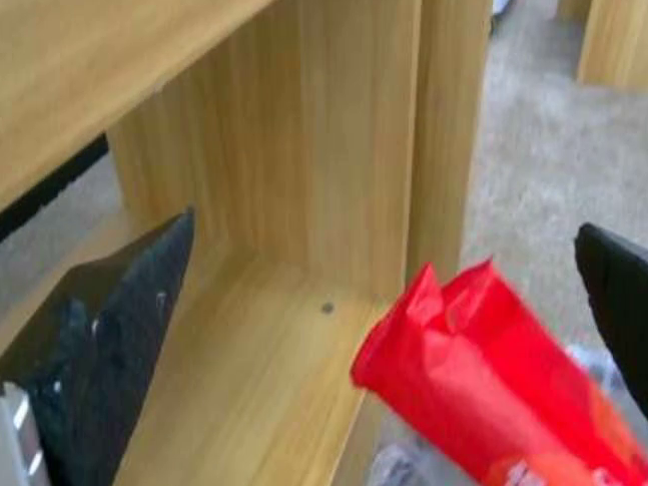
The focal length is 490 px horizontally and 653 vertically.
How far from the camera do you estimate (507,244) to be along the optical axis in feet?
2.429

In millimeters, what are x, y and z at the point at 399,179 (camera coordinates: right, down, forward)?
(72, -45, 466)

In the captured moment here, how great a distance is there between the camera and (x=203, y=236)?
0.603 metres

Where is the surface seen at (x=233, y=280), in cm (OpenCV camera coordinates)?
(-9.9, 3.1, 54.7)

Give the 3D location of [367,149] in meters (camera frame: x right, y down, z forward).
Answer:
(0.041, -0.067, 0.464)

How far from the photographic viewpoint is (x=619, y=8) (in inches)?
37.62

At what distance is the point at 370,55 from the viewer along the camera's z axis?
416 millimetres

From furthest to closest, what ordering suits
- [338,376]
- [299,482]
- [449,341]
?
[338,376] > [299,482] > [449,341]

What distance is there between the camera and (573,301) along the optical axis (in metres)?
0.654

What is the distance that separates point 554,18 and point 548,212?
710 millimetres

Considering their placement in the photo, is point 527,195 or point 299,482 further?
point 527,195

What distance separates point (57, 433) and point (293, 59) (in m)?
0.402

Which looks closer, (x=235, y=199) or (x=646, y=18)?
(x=235, y=199)

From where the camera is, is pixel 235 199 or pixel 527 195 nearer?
pixel 235 199

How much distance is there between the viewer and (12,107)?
0.116m

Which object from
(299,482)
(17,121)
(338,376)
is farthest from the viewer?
(338,376)

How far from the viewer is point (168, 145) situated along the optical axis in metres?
0.580

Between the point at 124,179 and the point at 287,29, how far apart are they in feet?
1.051

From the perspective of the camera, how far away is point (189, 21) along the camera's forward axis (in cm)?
16.4

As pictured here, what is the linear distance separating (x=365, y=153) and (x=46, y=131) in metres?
0.361

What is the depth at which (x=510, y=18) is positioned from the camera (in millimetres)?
1305

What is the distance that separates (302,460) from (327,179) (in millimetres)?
205

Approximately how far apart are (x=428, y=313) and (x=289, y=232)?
0.339 metres
